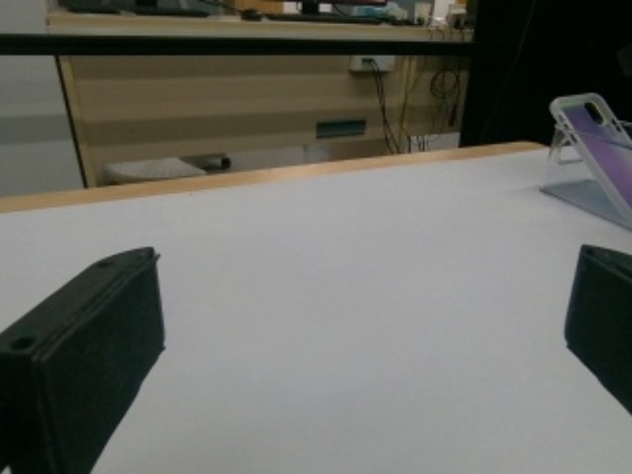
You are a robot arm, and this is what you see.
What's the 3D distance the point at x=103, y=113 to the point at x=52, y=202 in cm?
around 96.9 centimetres

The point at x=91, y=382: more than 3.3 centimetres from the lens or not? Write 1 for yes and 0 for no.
1

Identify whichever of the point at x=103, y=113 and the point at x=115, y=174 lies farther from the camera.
the point at x=115, y=174

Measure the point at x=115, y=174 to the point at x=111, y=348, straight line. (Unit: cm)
around 155.5 centimetres

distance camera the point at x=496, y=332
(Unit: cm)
around 25.6 centimetres

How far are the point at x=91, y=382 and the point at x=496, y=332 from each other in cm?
around 24.0 centimetres

